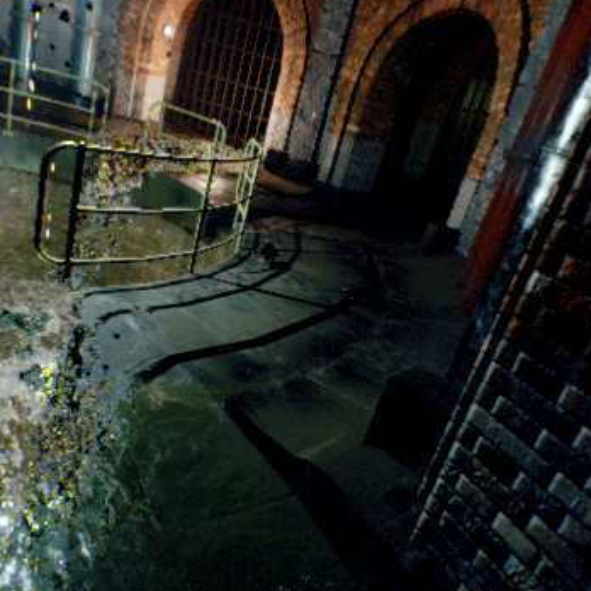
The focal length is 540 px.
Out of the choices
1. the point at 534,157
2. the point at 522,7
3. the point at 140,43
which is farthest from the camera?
the point at 140,43

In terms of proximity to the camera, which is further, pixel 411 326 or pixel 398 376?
pixel 411 326

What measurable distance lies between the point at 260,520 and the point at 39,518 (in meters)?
1.10

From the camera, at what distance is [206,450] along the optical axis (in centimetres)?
322

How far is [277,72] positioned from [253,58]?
8782 mm

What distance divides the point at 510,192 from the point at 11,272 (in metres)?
10.1

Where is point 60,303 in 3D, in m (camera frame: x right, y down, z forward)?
(-1.97, 0.07, 4.50)

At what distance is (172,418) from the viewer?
3441 mm

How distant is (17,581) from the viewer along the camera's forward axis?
7.55ft

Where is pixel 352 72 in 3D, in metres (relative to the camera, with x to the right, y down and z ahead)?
(1.15, -4.54, 11.28)

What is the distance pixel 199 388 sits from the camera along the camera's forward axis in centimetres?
376

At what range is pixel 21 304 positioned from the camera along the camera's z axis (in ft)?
38.8

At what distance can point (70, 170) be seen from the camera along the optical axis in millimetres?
10634

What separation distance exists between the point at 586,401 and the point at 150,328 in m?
3.36

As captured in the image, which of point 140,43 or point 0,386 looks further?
point 140,43

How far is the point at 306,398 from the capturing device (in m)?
3.77

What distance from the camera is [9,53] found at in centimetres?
1247

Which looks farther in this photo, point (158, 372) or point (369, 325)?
point (369, 325)

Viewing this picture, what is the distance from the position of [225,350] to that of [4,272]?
910cm

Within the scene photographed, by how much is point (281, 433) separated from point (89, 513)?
3.72 feet

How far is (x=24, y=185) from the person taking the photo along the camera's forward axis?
10909 millimetres

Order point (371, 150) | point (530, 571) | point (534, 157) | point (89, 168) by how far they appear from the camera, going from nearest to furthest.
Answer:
1. point (530, 571)
2. point (534, 157)
3. point (89, 168)
4. point (371, 150)

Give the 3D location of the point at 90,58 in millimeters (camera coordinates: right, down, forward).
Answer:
(-4739, -5449, 12659)
